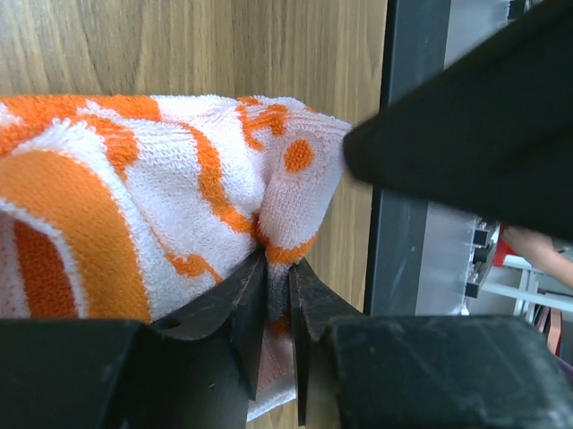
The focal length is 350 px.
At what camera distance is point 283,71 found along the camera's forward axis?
150mm

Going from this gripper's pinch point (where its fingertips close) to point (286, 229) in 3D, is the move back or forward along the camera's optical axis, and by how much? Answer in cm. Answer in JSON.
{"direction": "back", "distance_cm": 3.0}

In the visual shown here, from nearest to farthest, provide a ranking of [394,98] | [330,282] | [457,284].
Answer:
[330,282] < [394,98] < [457,284]

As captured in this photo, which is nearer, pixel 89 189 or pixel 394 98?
pixel 89 189

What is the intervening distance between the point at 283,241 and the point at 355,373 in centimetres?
9.1

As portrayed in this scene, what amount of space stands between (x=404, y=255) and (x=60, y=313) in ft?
0.993

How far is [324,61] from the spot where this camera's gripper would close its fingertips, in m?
0.102

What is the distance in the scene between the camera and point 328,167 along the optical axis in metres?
0.115

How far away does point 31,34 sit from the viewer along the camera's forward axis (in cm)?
7.7

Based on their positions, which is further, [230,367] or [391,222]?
[391,222]

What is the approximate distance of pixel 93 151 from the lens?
0.075 meters

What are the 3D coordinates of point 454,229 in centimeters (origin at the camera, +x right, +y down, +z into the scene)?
(25.0, 1.5, 52.8)

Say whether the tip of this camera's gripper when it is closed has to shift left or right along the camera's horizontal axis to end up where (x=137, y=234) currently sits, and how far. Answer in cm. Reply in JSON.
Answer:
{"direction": "left", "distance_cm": 3.0}

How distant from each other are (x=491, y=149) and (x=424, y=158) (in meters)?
0.013

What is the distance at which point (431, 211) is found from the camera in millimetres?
393

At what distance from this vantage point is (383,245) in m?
0.289

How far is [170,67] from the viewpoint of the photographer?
10.6 centimetres

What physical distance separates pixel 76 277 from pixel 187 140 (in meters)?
0.042

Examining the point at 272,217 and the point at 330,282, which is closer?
the point at 272,217

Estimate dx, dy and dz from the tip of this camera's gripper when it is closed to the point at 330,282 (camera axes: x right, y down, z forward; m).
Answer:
(0.032, 0.023, 0.070)

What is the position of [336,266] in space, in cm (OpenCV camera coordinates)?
(3.0, 3.0, 22.4)

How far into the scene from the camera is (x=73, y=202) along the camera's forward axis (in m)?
0.070

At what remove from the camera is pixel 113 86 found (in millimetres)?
93

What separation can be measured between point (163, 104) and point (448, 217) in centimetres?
46.2

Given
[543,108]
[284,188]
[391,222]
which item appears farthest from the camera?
[391,222]

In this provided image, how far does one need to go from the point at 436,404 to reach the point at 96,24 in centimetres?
10.7

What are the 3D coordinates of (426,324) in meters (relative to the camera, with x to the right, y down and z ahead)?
(0.013, 0.010, 0.034)
